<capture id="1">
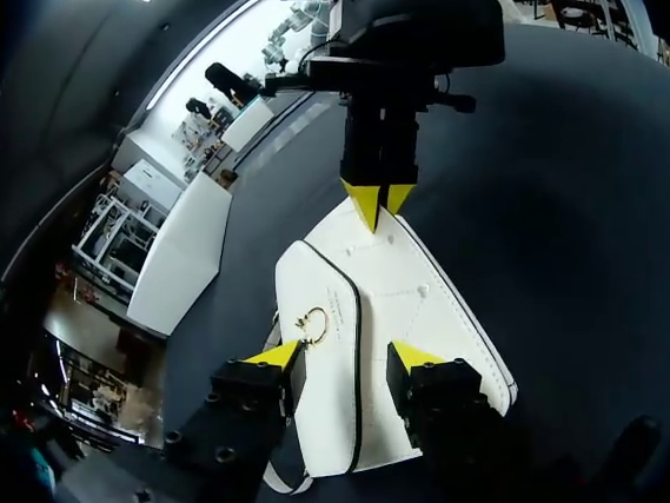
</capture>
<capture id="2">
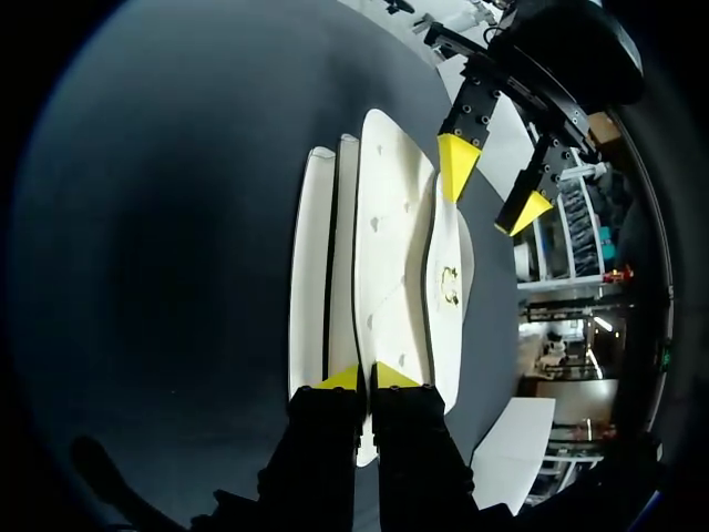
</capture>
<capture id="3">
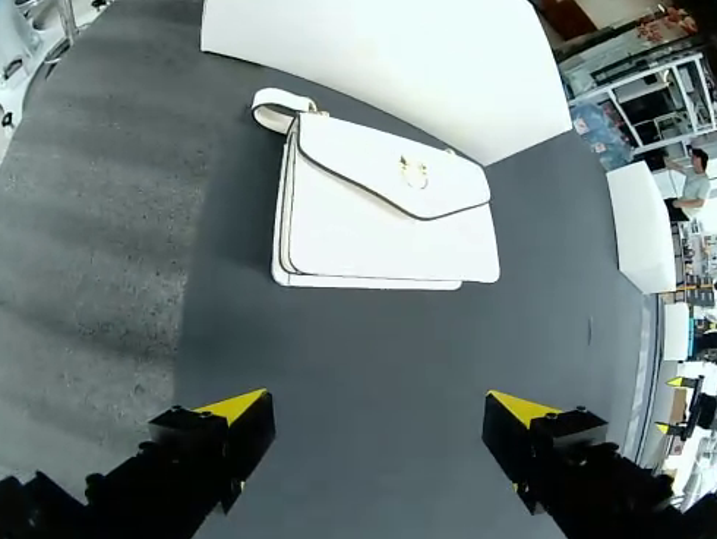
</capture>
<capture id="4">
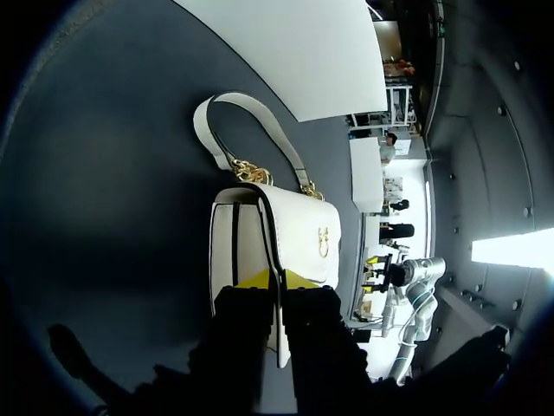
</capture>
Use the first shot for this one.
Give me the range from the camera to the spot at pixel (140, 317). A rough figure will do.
approximately 20 in
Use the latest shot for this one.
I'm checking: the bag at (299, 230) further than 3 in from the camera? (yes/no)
yes
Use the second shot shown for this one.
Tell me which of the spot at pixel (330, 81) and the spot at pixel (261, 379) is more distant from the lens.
the spot at pixel (330, 81)
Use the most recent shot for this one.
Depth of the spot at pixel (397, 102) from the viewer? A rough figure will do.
approximately 103 in
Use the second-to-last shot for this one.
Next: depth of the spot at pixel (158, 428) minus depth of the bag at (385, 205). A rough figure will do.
approximately -7 in
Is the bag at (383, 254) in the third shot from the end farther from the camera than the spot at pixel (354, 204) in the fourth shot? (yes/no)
no
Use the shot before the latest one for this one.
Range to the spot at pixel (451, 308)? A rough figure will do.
approximately 13 in
